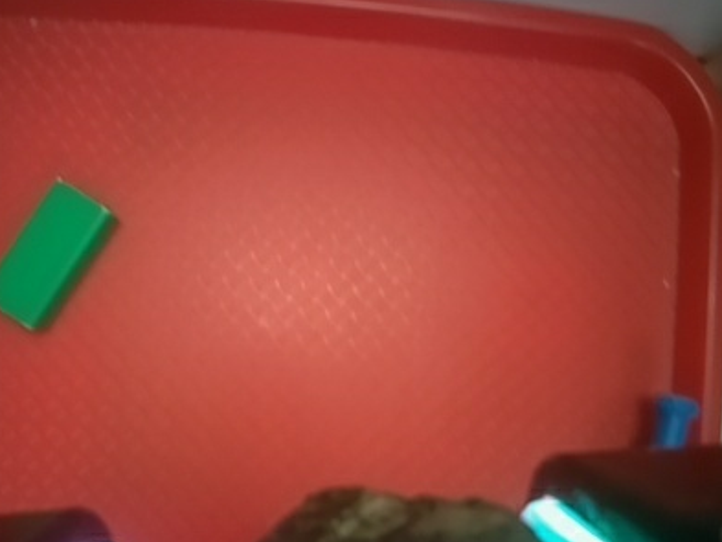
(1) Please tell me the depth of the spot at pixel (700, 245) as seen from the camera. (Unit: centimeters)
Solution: 28.6 cm
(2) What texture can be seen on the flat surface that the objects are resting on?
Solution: It has a raised, woven-looking crosshatch texture.
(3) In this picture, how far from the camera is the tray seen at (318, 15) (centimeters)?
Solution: 28.5 cm
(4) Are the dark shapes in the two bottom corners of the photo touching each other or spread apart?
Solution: Spread apart
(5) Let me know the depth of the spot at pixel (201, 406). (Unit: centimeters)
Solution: 26.2 cm
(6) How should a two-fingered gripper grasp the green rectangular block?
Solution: Across its two long sides
